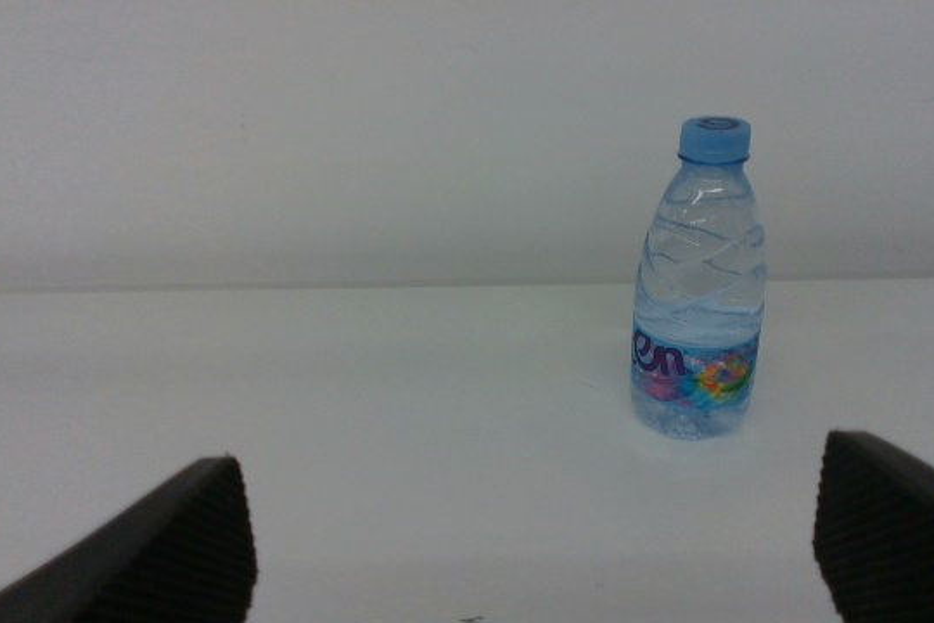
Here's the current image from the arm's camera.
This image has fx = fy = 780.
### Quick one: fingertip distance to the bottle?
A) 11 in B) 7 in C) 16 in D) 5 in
A) 11 in

